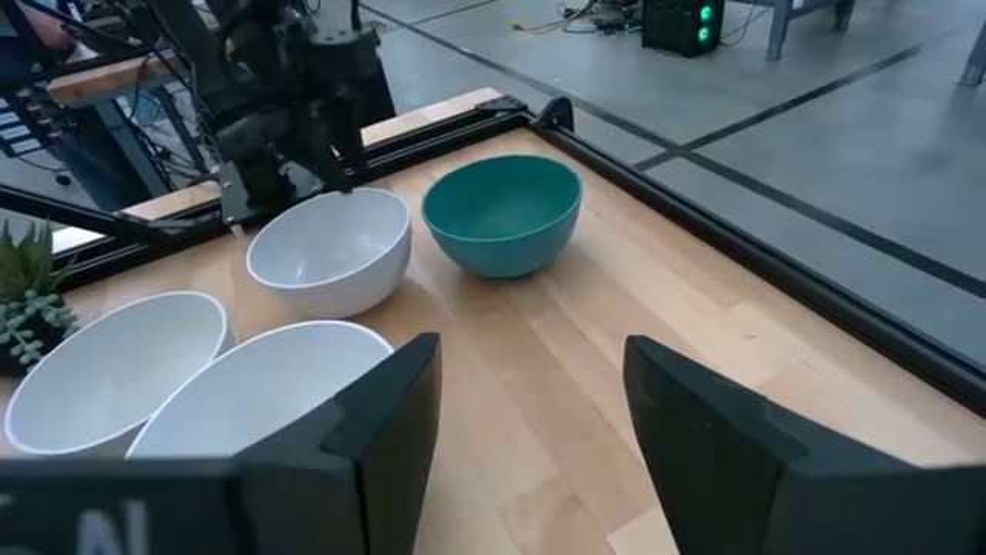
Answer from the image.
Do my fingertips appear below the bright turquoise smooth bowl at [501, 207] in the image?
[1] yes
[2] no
1
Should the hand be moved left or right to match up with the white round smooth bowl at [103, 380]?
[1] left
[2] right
1
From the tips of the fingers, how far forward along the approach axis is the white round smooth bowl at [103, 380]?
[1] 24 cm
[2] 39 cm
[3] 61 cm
1
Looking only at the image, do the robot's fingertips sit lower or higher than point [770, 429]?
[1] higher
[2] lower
1
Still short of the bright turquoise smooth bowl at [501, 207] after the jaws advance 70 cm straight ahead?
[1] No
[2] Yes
1
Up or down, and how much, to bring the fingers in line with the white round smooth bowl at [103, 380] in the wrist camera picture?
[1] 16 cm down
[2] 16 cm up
1
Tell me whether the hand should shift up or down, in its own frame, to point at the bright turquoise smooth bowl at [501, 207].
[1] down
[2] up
1
